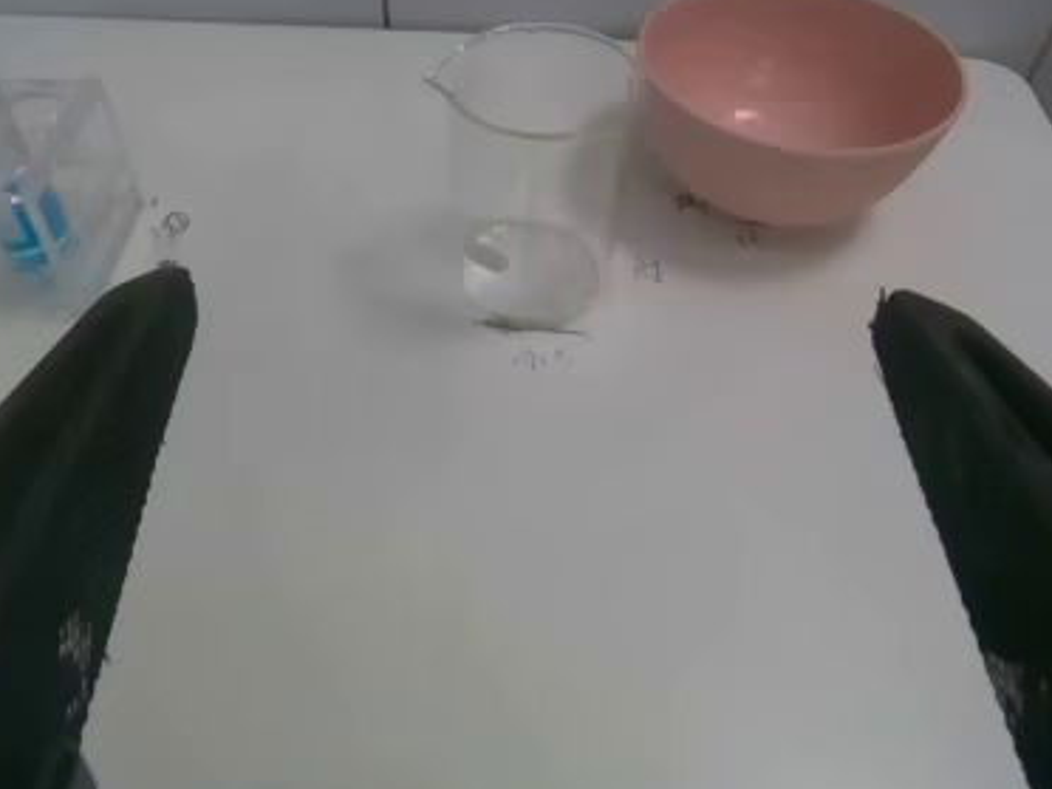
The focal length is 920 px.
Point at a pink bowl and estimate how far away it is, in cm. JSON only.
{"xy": [807, 86], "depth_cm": 48.2}
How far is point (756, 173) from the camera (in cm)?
39.4
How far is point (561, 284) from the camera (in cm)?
40.9
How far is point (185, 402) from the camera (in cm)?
38.4
